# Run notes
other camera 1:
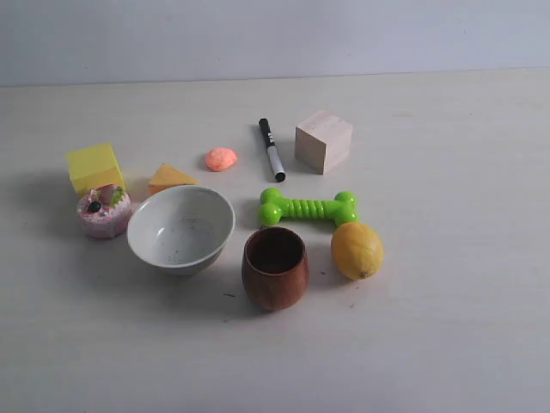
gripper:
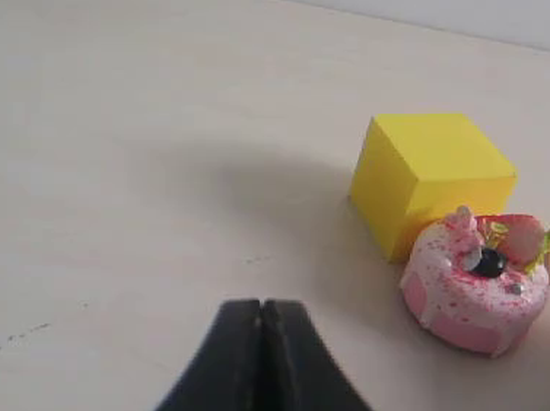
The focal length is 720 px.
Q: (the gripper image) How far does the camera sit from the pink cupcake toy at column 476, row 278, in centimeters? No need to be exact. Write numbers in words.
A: thirty-three centimetres
